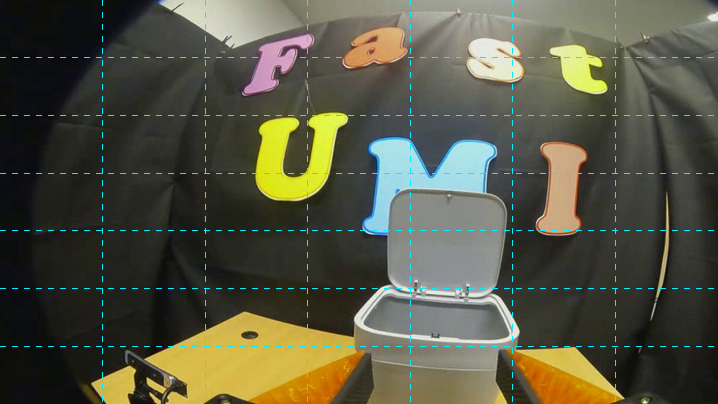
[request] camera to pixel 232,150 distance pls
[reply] 88.6 centimetres
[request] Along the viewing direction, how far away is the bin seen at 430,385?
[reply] 23.7 centimetres
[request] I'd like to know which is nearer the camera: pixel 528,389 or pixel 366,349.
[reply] pixel 528,389
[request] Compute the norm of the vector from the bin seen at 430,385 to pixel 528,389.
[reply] 22.7 centimetres
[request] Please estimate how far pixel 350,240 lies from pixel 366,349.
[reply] 48.6 centimetres
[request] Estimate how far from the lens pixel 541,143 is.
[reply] 61.8 centimetres
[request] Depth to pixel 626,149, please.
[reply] 50.4 centimetres
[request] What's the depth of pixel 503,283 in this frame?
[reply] 63.1 centimetres
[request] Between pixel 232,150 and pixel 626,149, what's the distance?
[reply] 129.2 centimetres
